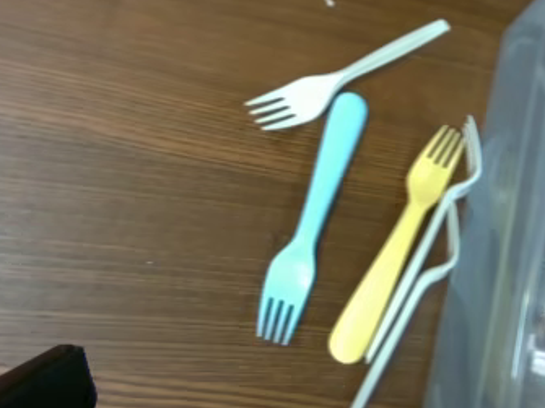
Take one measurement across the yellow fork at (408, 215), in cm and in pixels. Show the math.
True span ≈ 16.6 cm
Edges: (338, 360), (452, 128)
Span in pixels = √((452 − 338)² + (360 − 128)²) = 258 px
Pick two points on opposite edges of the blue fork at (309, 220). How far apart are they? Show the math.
True span ≈ 15.5 cm
Edges: (270, 339), (351, 93)
Span in pixels = √((351 − 270)² + (339 − 93)²) = 259 px
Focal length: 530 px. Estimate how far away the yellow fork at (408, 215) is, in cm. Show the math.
Depth = focal length × true span / span in pixels = 530 × 16.6 / 258 = 34.1 cm
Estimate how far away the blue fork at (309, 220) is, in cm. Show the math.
Depth = focal length × true span / span in pixels = 530 × 15.5 / 259 = 31.7 cm
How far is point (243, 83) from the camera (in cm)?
32.3
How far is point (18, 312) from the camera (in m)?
0.260
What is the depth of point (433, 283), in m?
0.324
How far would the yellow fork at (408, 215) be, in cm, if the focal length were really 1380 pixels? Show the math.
Depth = focal length × true span / span in pixels = 1380 × 16.6 / 258 = 88.8 cm
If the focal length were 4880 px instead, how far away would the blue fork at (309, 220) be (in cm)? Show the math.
Depth = focal length × true span / span in pixels = 4880 × 15.5 / 259 = 292.0 cm
